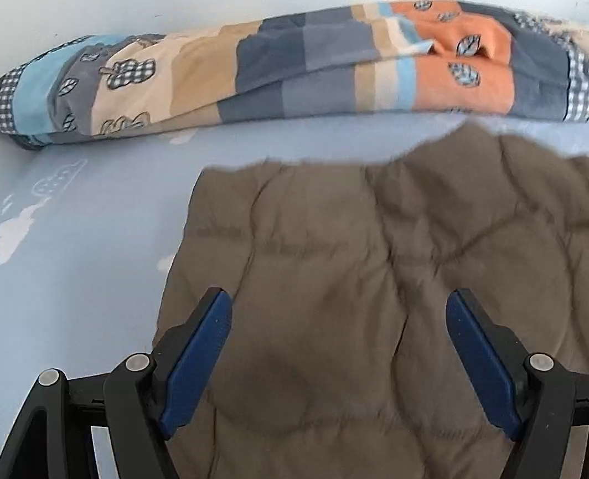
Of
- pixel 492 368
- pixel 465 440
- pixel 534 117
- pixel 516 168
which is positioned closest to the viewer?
pixel 492 368

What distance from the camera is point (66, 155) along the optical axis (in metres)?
0.57

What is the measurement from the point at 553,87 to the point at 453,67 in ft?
0.63

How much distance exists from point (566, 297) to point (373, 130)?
1.277 ft

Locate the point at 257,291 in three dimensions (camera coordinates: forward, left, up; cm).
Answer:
(17.6, 1.9, -2.7)

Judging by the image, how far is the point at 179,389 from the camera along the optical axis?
0.249 feet

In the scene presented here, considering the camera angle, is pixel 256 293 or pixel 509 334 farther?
pixel 256 293

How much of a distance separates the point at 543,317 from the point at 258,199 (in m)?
0.17

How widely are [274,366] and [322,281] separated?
0.168 ft

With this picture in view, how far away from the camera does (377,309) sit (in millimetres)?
164

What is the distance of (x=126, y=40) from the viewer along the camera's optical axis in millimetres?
632

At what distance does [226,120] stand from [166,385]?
511 mm

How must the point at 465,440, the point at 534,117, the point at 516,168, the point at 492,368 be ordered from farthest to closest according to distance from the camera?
the point at 534,117 → the point at 516,168 → the point at 465,440 → the point at 492,368

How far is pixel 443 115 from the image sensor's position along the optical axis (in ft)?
1.56

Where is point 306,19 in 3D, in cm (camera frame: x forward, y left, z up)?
(70.2, -1.5, 53.1)

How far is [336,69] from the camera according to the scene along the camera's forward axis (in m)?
0.46

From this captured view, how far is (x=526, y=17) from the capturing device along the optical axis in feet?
1.73

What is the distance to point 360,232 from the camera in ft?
0.64

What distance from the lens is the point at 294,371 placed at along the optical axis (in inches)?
5.83

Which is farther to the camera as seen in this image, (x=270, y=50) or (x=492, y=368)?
(x=270, y=50)

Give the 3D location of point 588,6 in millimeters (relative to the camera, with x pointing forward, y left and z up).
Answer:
(562, -902, 708)

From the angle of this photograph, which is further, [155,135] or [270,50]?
[155,135]

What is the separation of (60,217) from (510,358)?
21.46 inches
